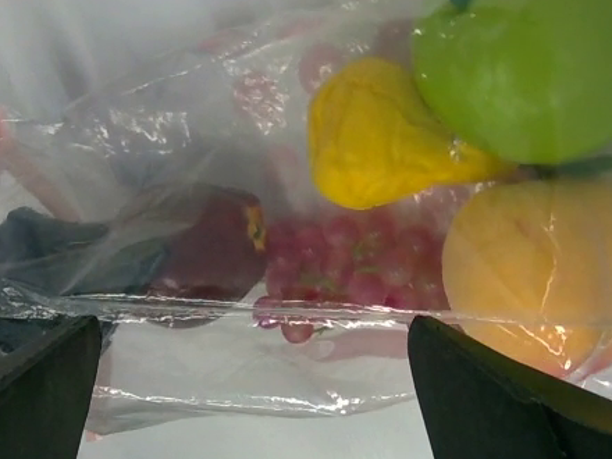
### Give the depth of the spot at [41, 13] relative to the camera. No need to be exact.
~13 in

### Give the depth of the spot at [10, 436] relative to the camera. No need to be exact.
~4 in

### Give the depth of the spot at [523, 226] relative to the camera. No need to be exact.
~8 in

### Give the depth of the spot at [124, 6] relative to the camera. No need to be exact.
~12 in

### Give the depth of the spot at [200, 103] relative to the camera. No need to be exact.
~12 in

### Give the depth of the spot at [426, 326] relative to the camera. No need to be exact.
~5 in

